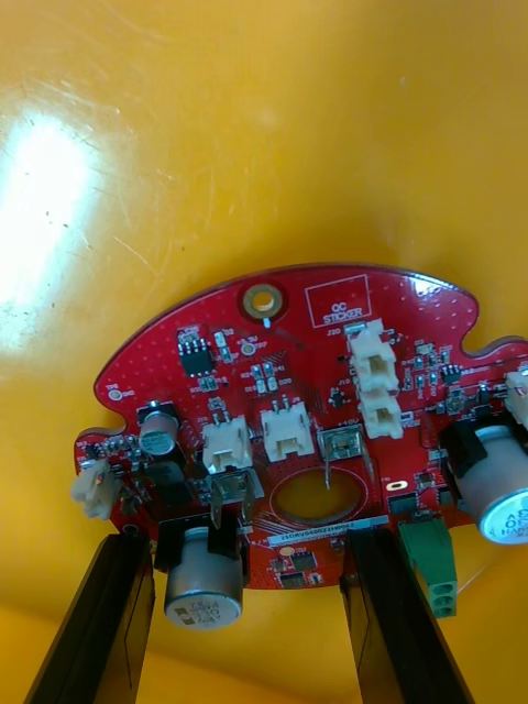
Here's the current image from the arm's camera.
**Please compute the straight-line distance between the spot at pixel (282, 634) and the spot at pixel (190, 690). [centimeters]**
It's about 3.0 centimeters.

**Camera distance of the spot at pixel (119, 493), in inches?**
3.3 inches.

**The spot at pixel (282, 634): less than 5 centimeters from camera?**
no

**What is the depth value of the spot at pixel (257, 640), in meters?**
0.122 meters or so.

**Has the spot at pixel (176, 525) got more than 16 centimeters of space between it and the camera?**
no

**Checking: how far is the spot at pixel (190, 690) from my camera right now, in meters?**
Roughly 0.120 meters.

